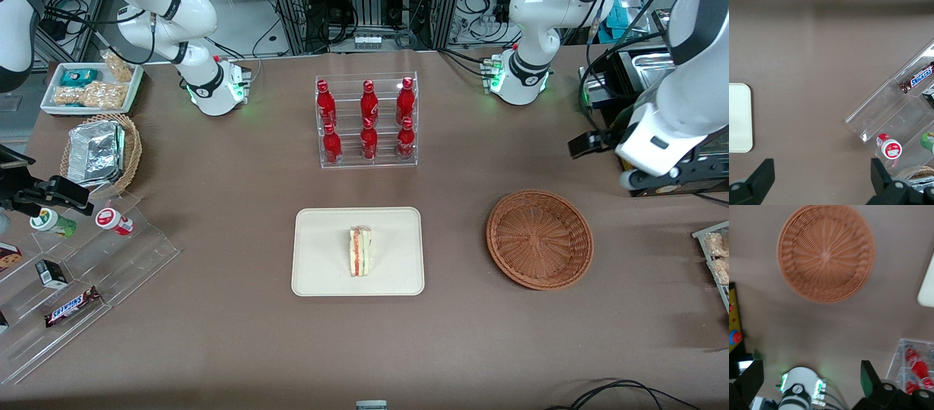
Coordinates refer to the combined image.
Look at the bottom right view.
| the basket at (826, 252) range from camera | 53.4 cm. |
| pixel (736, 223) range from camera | 52.9 cm. |
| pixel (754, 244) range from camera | 55.0 cm. |
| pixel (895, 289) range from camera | 57.2 cm. |
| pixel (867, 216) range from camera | 49.4 cm. |
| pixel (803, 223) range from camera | 49.4 cm. |
